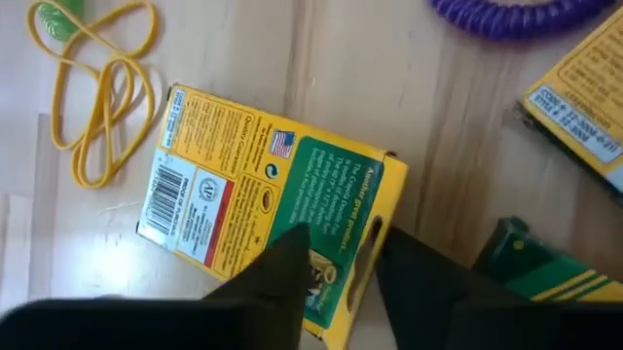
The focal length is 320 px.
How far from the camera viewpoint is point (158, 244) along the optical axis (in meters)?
0.130

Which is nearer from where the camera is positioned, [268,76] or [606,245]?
[606,245]

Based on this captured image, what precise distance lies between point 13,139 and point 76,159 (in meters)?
0.062

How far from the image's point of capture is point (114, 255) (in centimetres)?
16.1

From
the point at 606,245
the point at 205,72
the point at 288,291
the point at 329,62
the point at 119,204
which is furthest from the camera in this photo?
the point at 119,204

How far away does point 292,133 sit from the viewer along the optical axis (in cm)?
10.2

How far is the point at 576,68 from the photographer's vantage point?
82 millimetres

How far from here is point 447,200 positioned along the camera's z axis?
0.103m

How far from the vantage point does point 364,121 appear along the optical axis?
11.2 centimetres

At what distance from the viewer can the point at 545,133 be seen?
0.087 metres

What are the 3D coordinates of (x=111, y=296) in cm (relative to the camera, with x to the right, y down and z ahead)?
(-10.6, 6.1, 16.3)

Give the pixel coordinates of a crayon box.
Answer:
(263, 198)

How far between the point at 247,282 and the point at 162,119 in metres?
0.112

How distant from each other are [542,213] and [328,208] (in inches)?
2.51

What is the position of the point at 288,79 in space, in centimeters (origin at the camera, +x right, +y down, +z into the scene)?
(-1.0, -3.9, 12.3)

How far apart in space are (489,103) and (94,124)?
0.589 ft

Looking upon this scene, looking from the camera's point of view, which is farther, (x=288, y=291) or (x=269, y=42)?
(x=269, y=42)

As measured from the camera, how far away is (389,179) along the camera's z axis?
89mm
